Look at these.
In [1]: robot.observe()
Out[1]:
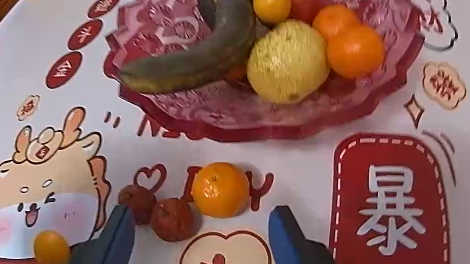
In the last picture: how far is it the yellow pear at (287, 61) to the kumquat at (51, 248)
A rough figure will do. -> 232 millimetres
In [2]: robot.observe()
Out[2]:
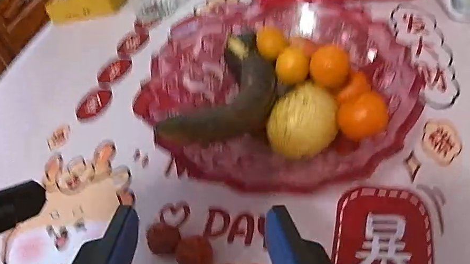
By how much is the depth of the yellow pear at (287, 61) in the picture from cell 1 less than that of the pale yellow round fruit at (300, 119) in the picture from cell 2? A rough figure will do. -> 36 millimetres
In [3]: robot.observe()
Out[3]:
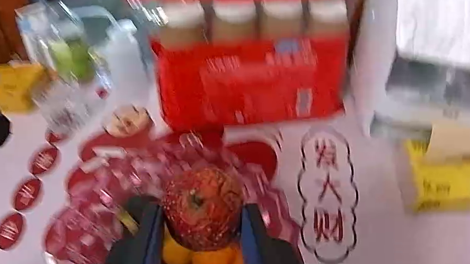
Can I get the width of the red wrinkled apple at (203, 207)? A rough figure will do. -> 29 millimetres
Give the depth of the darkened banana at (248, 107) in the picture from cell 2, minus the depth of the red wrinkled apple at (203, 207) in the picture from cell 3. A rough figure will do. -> 158 millimetres
